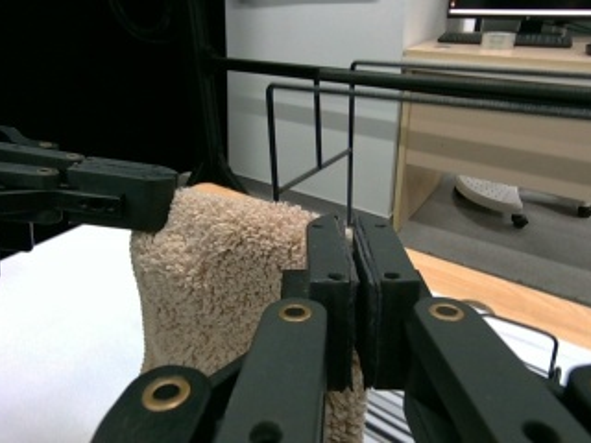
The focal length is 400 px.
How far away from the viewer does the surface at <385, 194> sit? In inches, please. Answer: 63.8 inches
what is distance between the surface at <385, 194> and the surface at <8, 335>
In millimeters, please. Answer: 1380 millimeters
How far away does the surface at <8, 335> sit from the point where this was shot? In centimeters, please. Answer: 43.6 centimeters
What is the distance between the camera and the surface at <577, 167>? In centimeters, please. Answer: 122.5 centimeters
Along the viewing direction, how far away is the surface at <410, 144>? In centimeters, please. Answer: 152.6 centimeters
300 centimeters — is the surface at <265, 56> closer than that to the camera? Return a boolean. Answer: true
